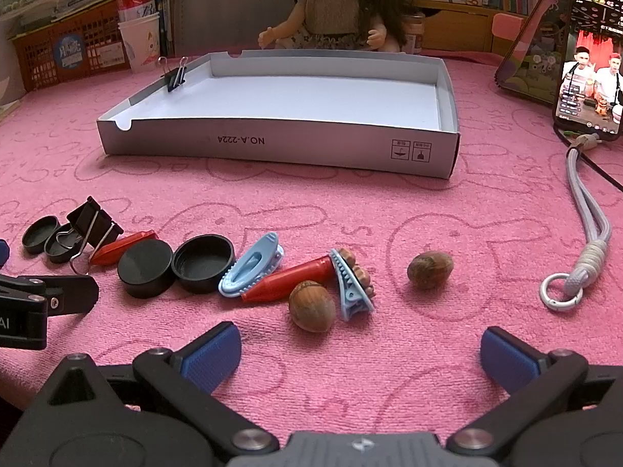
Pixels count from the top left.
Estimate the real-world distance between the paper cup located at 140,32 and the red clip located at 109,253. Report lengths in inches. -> 21in
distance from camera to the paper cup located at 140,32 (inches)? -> 19in
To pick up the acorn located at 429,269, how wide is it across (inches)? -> 1in
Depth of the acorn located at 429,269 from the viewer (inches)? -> 7in
